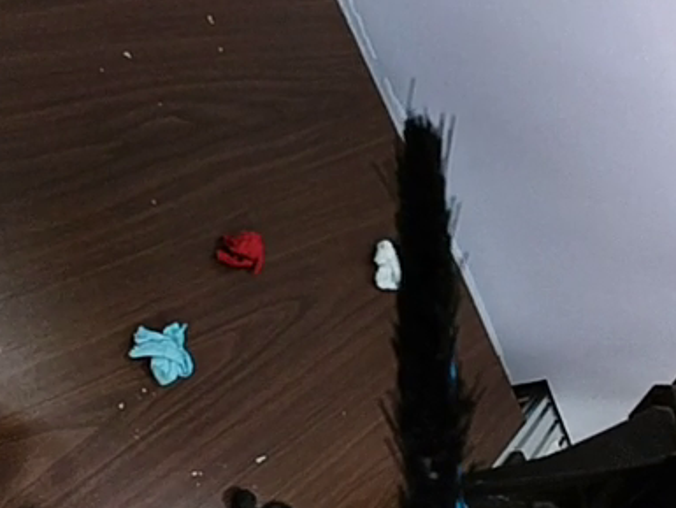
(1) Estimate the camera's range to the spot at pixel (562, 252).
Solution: The estimated depth of the spot at pixel (562, 252) from the camera is 693 mm.
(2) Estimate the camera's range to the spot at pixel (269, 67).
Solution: The estimated depth of the spot at pixel (269, 67) from the camera is 595 mm.
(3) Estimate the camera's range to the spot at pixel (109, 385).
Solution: The estimated depth of the spot at pixel (109, 385) from the camera is 396 mm.
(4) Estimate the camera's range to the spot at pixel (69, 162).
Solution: The estimated depth of the spot at pixel (69, 162) from the camera is 418 mm.
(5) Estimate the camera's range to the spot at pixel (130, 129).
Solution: The estimated depth of the spot at pixel (130, 129) from the camera is 464 mm.
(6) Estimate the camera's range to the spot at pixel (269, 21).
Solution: The estimated depth of the spot at pixel (269, 21) from the camera is 614 mm.
